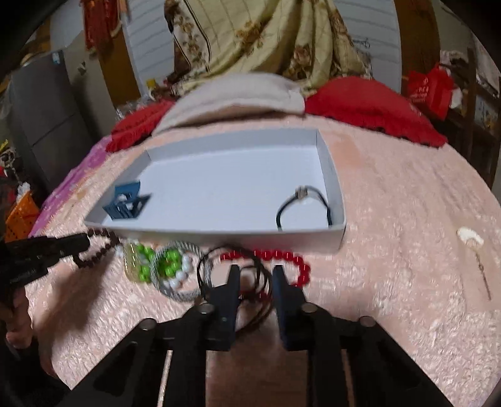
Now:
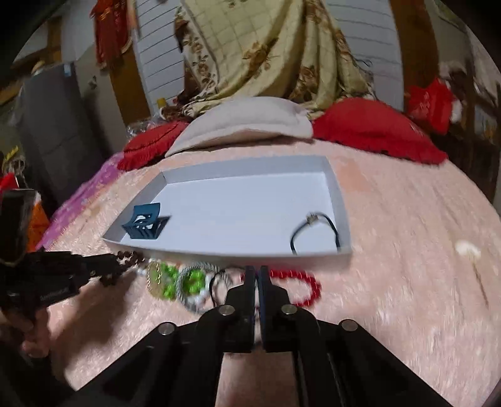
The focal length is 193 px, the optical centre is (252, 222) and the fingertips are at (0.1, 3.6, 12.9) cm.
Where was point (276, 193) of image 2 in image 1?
[264, 168]
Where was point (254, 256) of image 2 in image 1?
[237, 234]
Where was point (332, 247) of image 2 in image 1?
[323, 224]
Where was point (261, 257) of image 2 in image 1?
[244, 234]
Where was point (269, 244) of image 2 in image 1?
[253, 221]
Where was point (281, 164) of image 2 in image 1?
[269, 137]
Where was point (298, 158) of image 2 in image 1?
[288, 131]
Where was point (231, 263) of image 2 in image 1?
[211, 241]
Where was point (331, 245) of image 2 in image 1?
[322, 222]
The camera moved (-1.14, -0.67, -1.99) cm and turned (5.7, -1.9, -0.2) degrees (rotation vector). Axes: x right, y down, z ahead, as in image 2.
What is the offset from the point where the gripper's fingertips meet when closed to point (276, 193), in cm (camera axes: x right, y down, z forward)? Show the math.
In image 1: (264, 168)
Lens distortion: small
Without the rotation = (264, 168) rotated by (-5.7, 1.9, 0.2) degrees = (270, 188)
Shift in x = 270 − 276 = -6 px, too small to triangulate
Estimated depth ≈ 28.7 cm
Right of the camera = (x − centre x) × depth / focal length = (276 − 252) × 28.7 / 193 = 3.6 cm
Down from the camera = (y − centre y) × depth / focal length = (193 − 222) × 28.7 / 193 = -4.3 cm
Offset = (right, down, depth) − fingertips = (3.6, -4.3, 28.7) − (0.1, 3.6, 12.9) = (3.5, -7.9, 15.8) cm
Would the fingertips close on that exact spot? no
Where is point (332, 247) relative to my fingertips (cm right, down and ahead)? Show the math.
In image 1: (323, 224)
Lens distortion: small
Without the rotation = (323, 224) rotated by (-5.7, 1.9, 0.2) degrees = (331, 244)
Shift in y = 244 − 247 = -3 px, too small to triangulate
Estimated depth ≈ 19.4 cm
Right of the camera ≈ 8.6 cm
Down from the camera ≈ 2.7 cm
Offset = (right, down, depth) − fingertips = (8.6, 2.7, 19.4) − (0.1, 3.6, 12.9) = (8.5, -0.9, 6.5) cm
Would the fingertips close on that exact spot? no
